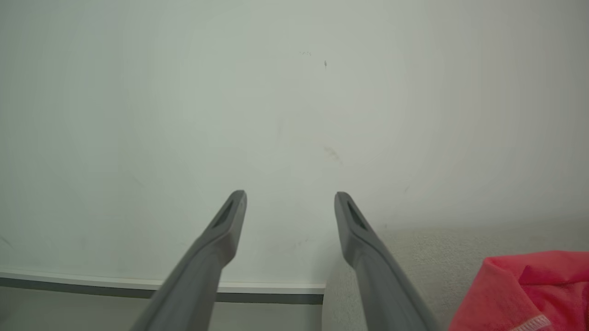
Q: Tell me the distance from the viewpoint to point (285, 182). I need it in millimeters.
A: 482 mm from the camera.
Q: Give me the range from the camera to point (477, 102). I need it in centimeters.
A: 39.8 cm or so.
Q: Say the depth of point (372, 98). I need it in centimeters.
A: Roughly 40.6 cm from the viewpoint.
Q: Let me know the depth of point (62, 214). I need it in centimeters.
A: 54.0 cm.
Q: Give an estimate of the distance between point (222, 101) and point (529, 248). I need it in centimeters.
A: 53.4 cm
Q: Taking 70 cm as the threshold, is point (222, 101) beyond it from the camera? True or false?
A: false
